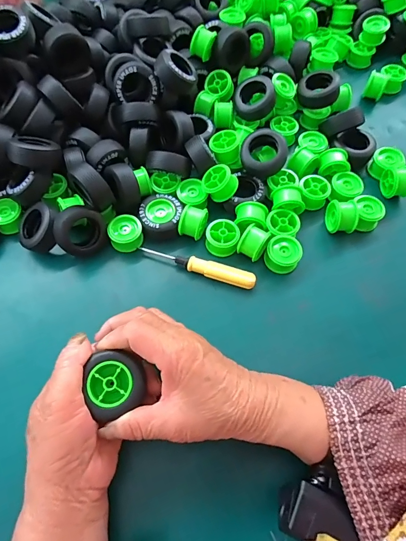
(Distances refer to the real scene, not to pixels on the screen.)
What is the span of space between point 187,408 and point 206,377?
0.076ft

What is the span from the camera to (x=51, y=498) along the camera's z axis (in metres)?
0.210

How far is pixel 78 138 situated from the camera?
0.375 m

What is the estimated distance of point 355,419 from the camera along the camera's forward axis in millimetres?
236

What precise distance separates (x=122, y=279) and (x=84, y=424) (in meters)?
0.152

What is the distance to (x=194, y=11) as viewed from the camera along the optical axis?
0.462 metres

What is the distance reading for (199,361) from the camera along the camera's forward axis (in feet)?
0.768

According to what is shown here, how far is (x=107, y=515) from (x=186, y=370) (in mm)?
118

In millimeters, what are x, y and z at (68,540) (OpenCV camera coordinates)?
(-81, 163, 209)

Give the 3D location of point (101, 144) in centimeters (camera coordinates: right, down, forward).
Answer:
(-10.7, -13.3, 36.7)

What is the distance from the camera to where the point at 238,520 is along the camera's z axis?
0.860 ft

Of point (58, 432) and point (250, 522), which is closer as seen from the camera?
point (58, 432)

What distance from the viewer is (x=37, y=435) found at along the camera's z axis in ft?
0.714

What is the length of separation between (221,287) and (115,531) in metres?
0.215

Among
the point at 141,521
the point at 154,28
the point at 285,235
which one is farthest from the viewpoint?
the point at 154,28

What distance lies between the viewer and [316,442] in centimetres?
23.2

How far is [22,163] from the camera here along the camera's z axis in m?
0.336

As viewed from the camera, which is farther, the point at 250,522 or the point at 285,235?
the point at 285,235

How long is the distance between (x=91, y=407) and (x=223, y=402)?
0.293 feet

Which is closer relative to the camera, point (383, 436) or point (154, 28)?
point (383, 436)

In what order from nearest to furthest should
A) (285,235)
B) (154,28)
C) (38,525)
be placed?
1. (38,525)
2. (285,235)
3. (154,28)

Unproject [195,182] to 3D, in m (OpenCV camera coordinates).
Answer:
(-0.008, -0.096, 0.382)

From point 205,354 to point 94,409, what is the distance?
8.4 centimetres
